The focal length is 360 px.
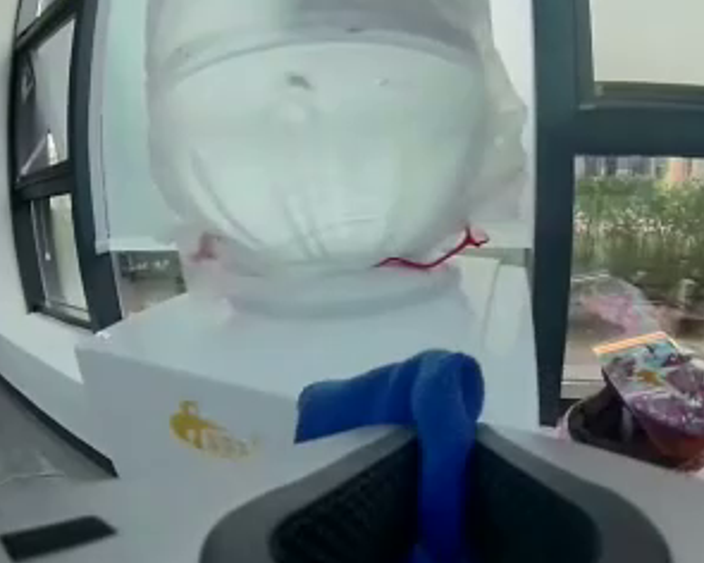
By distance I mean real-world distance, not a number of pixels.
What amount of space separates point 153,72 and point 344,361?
20.6 centimetres

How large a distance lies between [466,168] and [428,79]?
58 mm

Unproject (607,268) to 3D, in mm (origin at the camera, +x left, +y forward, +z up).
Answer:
(-678, 807, 26)

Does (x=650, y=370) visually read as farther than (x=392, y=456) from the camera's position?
Yes

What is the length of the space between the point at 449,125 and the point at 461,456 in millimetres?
163

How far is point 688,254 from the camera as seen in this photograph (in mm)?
686

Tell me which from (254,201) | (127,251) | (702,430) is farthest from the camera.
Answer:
(127,251)

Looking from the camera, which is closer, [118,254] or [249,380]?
[249,380]

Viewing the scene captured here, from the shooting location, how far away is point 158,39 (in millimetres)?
195

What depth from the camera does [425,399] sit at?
0.319 feet

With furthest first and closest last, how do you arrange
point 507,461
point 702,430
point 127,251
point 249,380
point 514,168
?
1. point 127,251
2. point 702,430
3. point 514,168
4. point 249,380
5. point 507,461

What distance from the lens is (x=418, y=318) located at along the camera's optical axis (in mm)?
208

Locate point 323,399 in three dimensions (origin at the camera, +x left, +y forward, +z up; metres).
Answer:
(0.011, 0.127, -0.041)

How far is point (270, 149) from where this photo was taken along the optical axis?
18.4cm

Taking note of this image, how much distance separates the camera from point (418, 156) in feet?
0.605

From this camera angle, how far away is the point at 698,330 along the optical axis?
724mm

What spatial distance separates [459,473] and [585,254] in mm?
945

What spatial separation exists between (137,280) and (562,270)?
157.9cm

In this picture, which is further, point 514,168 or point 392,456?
point 514,168

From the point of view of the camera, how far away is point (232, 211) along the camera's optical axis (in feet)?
0.707

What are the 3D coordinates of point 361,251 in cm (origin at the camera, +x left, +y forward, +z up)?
(-0.6, 22.9, 1.9)

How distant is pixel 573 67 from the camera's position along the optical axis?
53.3 cm

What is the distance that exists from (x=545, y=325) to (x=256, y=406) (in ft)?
2.286
